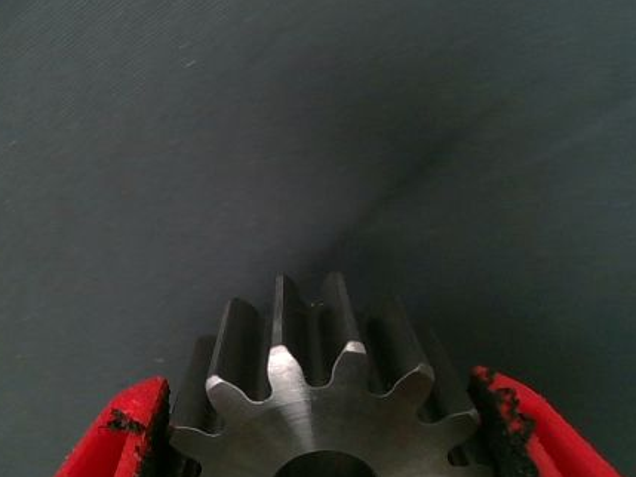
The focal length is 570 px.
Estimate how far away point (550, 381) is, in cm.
15.5
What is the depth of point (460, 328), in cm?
14.9
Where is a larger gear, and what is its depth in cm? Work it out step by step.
Position in the image: (322, 471)
Endpoints: (172, 438), (467, 438)
Size in pixels = 467 - 172 = 295 px
Actual size ~ 4.1 cm
Distance from the camera = focal length * actual size / size in pixels = 570 * 4.1 / 295 = 7.9 cm
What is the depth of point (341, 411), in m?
0.077
